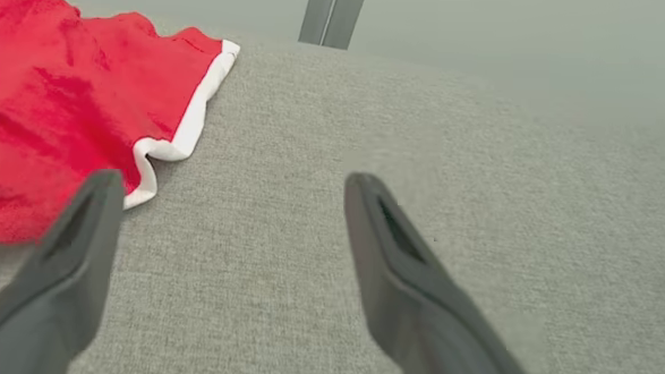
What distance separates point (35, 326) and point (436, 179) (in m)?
0.28

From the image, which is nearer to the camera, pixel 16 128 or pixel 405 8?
pixel 16 128

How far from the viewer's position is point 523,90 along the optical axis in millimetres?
494

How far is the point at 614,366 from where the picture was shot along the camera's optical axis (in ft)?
0.85

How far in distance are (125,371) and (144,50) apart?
0.21m

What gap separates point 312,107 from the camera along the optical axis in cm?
35.8

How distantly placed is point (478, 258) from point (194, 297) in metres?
0.14

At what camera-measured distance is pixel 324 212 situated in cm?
27.8

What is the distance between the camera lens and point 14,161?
0.646ft

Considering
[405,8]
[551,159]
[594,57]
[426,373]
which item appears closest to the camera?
[426,373]

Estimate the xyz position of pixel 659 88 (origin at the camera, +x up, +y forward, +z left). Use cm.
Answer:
(14.3, 88.9, -46.4)

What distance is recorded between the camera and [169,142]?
0.28 m

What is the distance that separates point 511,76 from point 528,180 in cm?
53.3

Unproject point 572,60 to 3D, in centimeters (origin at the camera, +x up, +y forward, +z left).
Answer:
(17.8, 84.4, -33.0)

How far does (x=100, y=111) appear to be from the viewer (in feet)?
0.78

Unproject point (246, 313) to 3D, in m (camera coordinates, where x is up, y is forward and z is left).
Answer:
(-0.050, 0.220, 0.034)

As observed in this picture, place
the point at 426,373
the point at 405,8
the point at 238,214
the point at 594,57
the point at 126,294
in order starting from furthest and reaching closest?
the point at 594,57 > the point at 405,8 > the point at 238,214 > the point at 126,294 > the point at 426,373

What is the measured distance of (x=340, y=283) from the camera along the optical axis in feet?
0.81

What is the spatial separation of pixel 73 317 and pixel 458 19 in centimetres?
77.9

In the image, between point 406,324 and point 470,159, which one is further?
point 470,159

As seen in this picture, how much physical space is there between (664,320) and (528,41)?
1.968 ft

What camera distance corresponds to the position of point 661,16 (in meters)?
0.82
